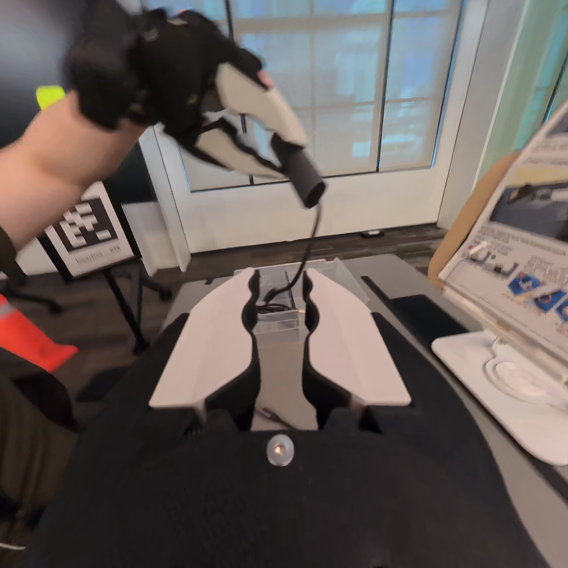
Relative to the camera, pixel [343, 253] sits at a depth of 2.74 metres.
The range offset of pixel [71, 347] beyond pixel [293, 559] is 1.58 metres.
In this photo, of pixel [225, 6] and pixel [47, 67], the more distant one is pixel [225, 6].
